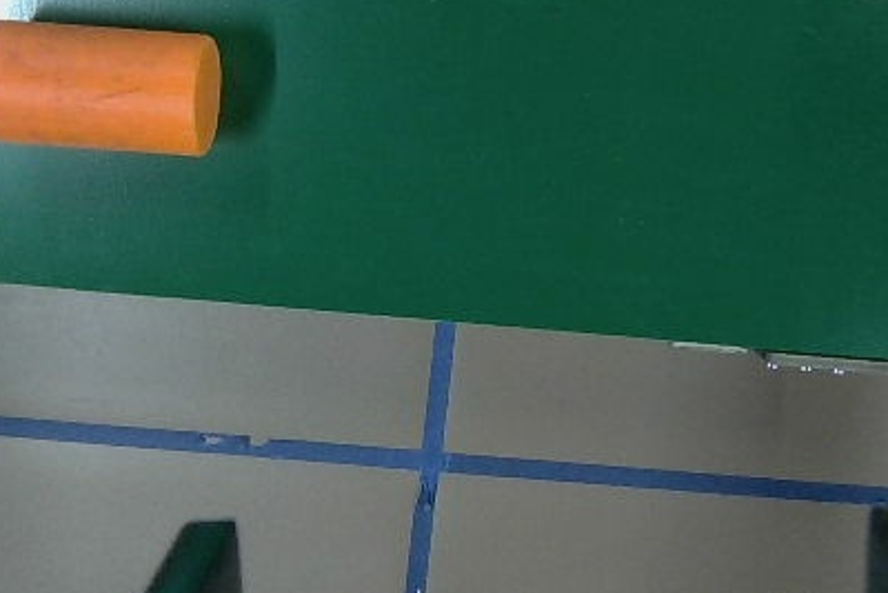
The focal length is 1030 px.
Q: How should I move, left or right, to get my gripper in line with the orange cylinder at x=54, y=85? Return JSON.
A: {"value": "left"}
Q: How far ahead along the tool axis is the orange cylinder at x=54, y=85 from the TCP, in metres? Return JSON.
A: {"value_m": 0.225}
